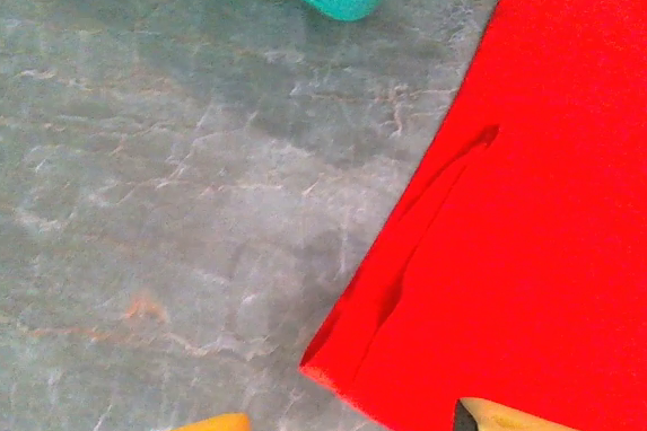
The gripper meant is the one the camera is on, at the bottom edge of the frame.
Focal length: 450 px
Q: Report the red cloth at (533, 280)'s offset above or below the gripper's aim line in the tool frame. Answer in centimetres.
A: The gripper should go 2.2cm down.
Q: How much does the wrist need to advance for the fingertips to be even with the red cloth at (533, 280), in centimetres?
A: Roughly 10.4cm ahead of the tips.
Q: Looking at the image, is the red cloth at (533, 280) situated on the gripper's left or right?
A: Right for the red cloth at (533, 280).
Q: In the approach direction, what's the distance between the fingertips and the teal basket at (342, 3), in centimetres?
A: Around 13.1cm to go.
